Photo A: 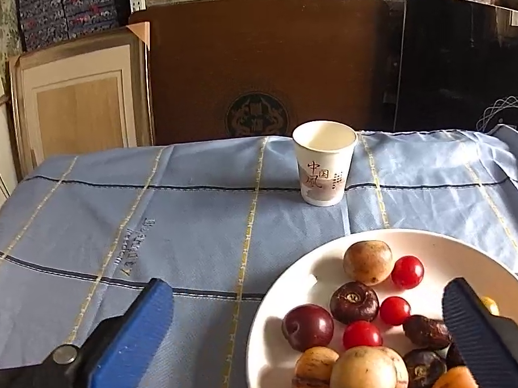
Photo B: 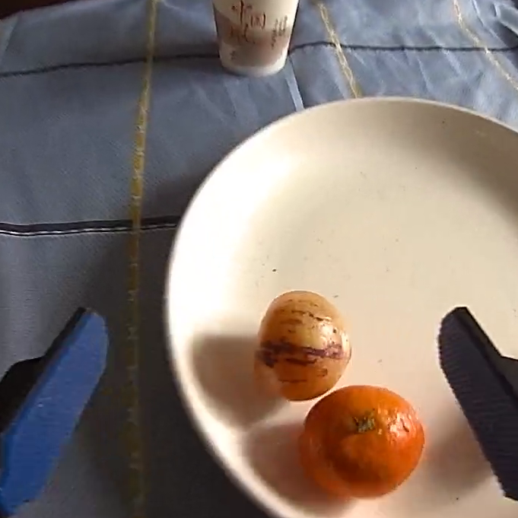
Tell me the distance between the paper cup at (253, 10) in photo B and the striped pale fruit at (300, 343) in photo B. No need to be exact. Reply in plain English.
Approximately 9 inches.

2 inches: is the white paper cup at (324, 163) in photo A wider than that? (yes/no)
Yes.

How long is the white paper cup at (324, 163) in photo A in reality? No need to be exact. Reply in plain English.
4 inches.

